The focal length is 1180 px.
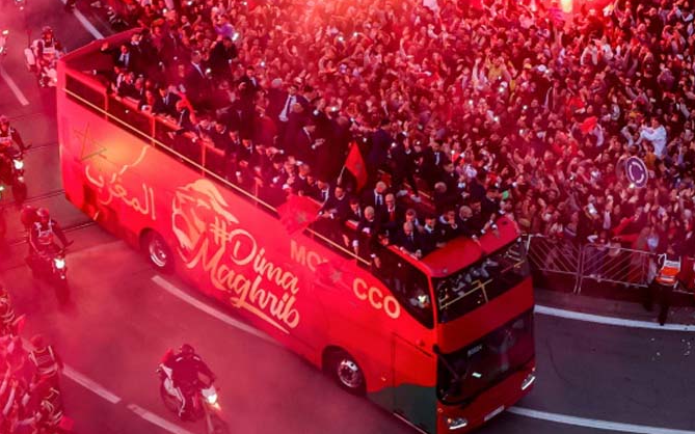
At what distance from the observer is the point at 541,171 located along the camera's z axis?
18.5 metres

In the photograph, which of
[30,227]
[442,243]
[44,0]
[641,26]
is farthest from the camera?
[44,0]

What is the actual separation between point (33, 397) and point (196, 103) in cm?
503

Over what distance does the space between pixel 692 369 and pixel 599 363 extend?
4.29 feet

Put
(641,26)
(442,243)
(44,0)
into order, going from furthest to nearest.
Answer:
1. (44,0)
2. (641,26)
3. (442,243)

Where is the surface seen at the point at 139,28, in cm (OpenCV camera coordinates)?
(-344, -312, 1944)

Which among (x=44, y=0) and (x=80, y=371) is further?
(x=44, y=0)

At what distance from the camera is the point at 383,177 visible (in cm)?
1538

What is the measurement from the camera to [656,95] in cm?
2018

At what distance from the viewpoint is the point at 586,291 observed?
18539mm

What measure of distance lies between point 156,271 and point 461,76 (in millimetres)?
6254

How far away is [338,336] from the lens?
15747 millimetres

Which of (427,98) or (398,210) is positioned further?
(427,98)

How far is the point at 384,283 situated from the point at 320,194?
1.69m

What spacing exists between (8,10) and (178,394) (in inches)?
575

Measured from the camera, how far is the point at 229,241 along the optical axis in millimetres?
16892

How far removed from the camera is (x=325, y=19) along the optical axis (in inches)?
882

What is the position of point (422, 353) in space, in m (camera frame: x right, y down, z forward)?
(0.91, 1.66, 14.42)

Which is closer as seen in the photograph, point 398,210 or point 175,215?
point 398,210

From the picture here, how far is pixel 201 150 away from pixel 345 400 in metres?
4.07

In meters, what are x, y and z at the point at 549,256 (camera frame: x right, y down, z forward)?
(3.14, 0.62, 18.41)

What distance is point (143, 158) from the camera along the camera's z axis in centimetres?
1780

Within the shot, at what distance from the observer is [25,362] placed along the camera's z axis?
15.2m
